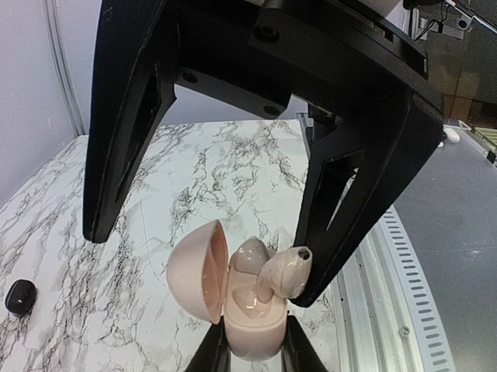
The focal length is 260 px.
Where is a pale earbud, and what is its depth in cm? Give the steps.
Location: (283, 275)
Endpoints: (280, 252), (288, 298)
Size in the image = √((288 - 280)² + (298 - 252)²) = 47 px
Actual size ≈ 1.5 cm
Distance from the camera = focal length · actual size / size in the image = 260 · 1.5 / 47 = 8.3 cm
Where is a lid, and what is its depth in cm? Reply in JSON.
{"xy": [197, 263], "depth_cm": 7.5}
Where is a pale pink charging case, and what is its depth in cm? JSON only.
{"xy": [203, 282], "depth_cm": 7.0}
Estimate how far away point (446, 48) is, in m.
1.750
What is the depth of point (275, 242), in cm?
33.1
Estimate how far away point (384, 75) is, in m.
0.067
